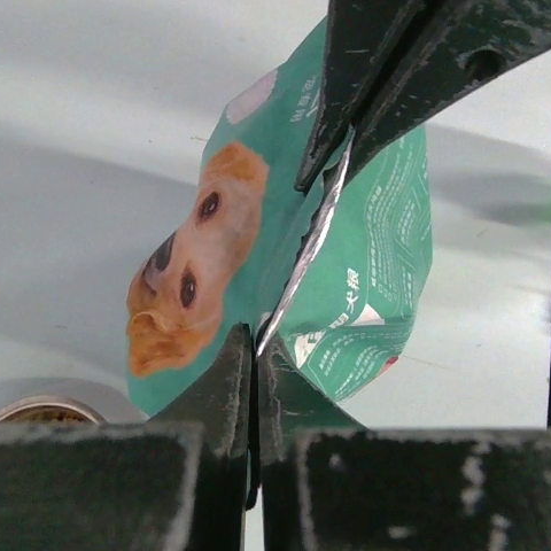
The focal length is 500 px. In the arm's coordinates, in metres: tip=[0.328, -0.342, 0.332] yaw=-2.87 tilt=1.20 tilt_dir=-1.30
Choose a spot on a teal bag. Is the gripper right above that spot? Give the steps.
Teal bag: pixel (208, 284)
Spot straight below the gripper: (257, 405)
Offset right in the picture ~ -0.020 m
Offset up in the picture ~ 0.030 m
Picture right, in the arm's axes = (cos(yaw), sin(yaw)) = (cos(-2.87), sin(-2.87)) = (-0.963, -0.268)
Picture up, in the arm's axes = (-sin(yaw), cos(yaw)) = (0.268, -0.963)
Move = offset right * picture right + offset up * picture up = -0.020 * (-0.963, -0.268) + 0.030 * (0.268, -0.963) = (0.027, -0.024) m
Target = tip + move = (0.328, -0.342) + (0.027, -0.024) = (0.355, -0.366) m
Length of the move = sqrt(0.027**2 + (-0.024)**2) = 0.036 m
Lined up (within 0.02 m)? 0.036 >= 0.02, so no
